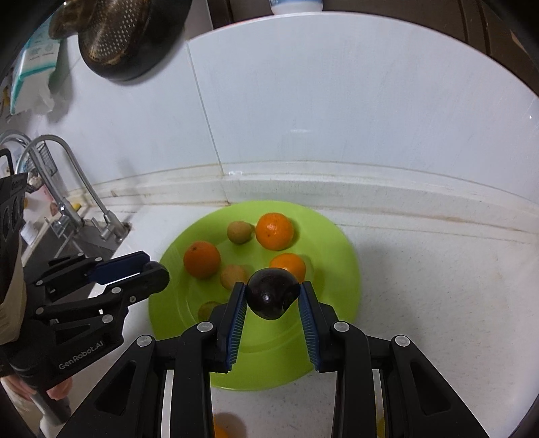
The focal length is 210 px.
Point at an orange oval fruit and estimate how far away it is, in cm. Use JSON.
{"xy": [290, 262], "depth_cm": 18.6}
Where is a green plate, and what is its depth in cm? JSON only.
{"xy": [272, 356], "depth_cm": 14.7}
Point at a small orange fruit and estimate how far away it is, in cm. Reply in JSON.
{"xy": [201, 257], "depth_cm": 20.2}
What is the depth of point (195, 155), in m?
0.28
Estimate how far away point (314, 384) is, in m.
0.13
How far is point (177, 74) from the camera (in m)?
0.19
